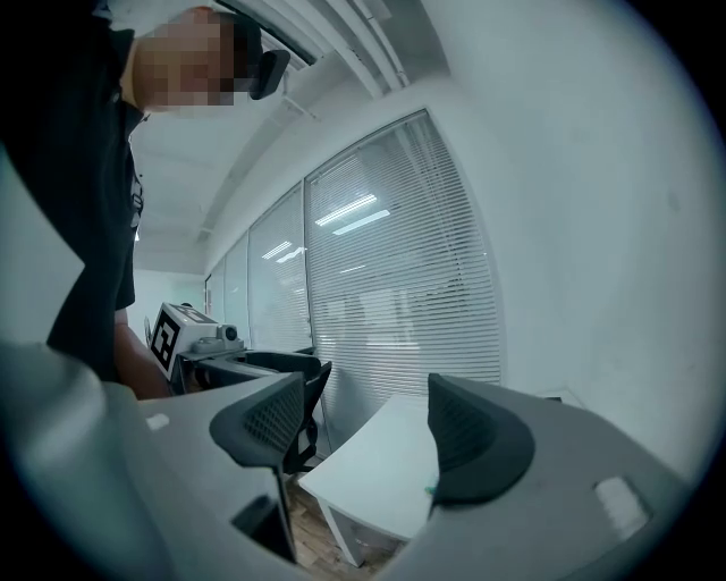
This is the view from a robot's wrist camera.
What's the depth of the spot at 425,321 in this frame? No need to be exact. Tell me briefly. Answer: Approximately 812 mm.
How distant is the spot at 453,279 from the spot at 415,270? No need to be exact. Tell me briefly. Answer: It's about 189 mm.
Let me know the depth of the spot at 453,279. No need to be exact. Tell me briefly. Answer: The depth is 754 mm.
How far is the spot at 349,445 to the spot at 425,321? No need to be exact. Tell me briefly. Answer: Straight line: 619 mm.
Please verify whether the lens is less than 1000 mm from the spot at 231,225. Answer: No
Find the distance between the spot at 415,270 and the camera. No need to be exact. Tell me briefly. Answer: Looks like 848 mm.
